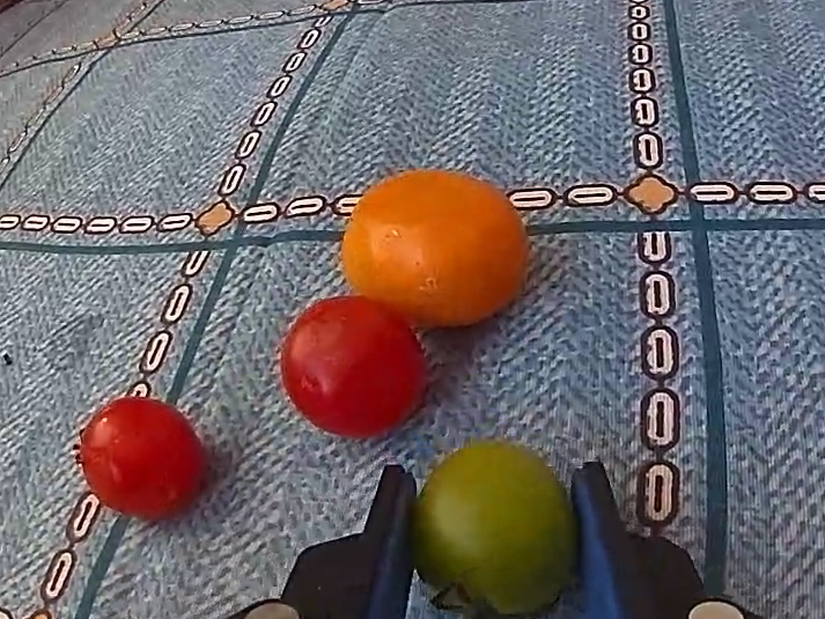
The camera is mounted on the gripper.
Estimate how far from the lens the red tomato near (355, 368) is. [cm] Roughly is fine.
Looks like 13cm.

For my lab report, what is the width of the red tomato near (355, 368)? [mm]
Around 28mm, I'd say.

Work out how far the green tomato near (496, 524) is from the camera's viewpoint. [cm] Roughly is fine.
The green tomato near (496, 524) sits about 11cm away.

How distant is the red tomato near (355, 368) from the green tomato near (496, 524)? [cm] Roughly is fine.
Estimated: 5cm.

